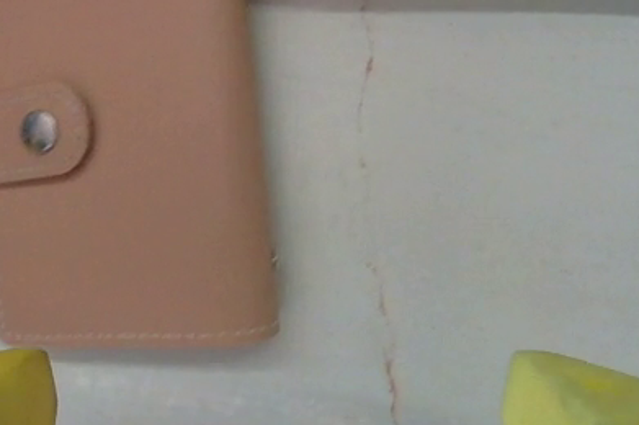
Query: Where does the tan card holder at pixel [105, 128] sit, left or right, with respect to the gripper?
Result: Left
Query: Would moving the gripper 10 centimetres in its pointing direction leave it still before the tan card holder at pixel [105, 128]? Write 1 for yes and 0 for no.
Result: 0
Query: Does pointing the jaws straight at the tan card holder at pixel [105, 128] require an upward or a downward shift in the gripper camera image?
Result: Up
